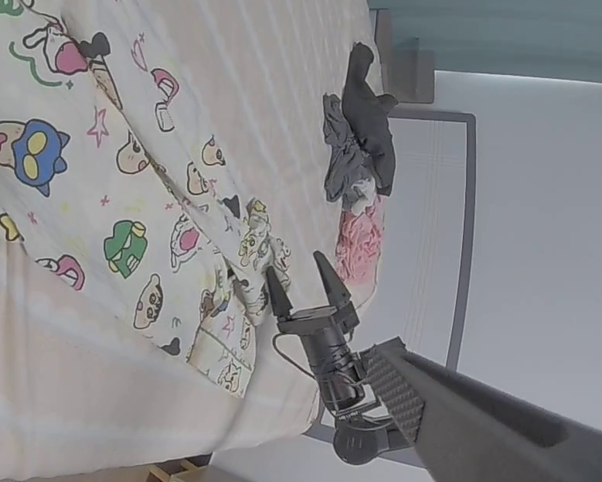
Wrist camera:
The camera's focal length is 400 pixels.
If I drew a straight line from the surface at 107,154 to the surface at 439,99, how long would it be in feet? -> about 6.6 ft
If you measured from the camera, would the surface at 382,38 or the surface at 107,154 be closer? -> the surface at 107,154
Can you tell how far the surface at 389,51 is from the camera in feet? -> about 6.3 ft
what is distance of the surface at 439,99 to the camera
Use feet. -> about 6.4 ft
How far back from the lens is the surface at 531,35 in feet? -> about 5.5 ft
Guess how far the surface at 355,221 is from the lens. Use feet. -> about 4.0 ft
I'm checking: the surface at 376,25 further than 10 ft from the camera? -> no
